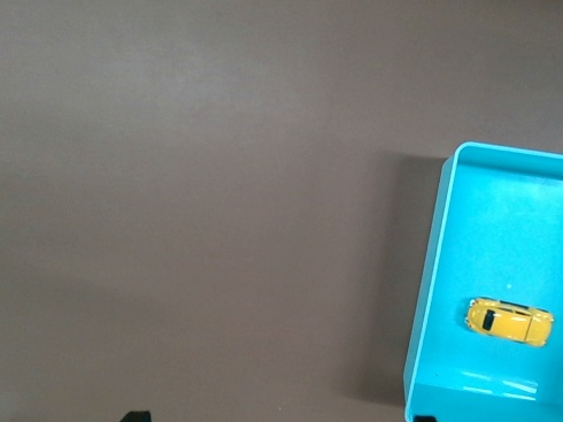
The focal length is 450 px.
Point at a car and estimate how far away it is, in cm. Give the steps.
Position in the image: (492, 317)
Edges: (468, 311), (551, 330)
Size in the image = sqrt((551 - 468)^2 + (330 - 311)^2) = 85 px
Real size ≈ 10.4 cm
Distance = focal length * real size / size in the image = 450 * 10.4 / 85 = 55.1 cm
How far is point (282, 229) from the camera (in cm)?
58.5
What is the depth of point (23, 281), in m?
0.623
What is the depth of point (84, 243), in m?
0.608
